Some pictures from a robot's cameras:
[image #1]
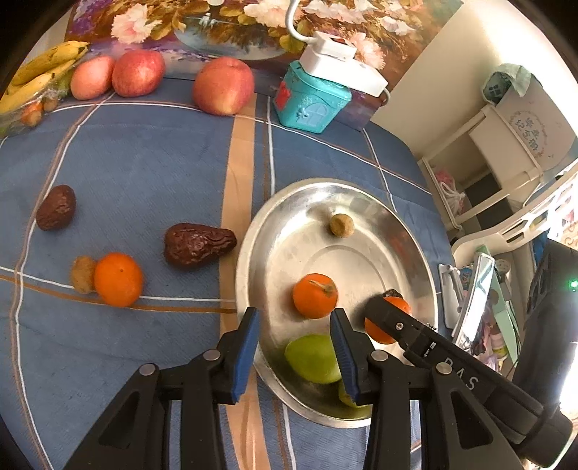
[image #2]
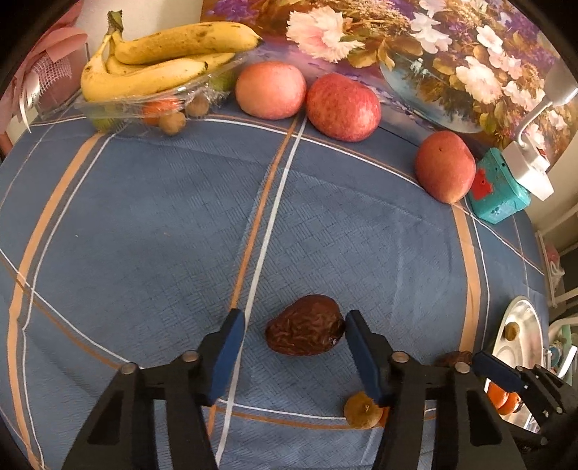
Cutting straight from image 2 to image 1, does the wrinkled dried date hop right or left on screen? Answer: Left
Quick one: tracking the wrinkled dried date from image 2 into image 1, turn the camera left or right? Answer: Left
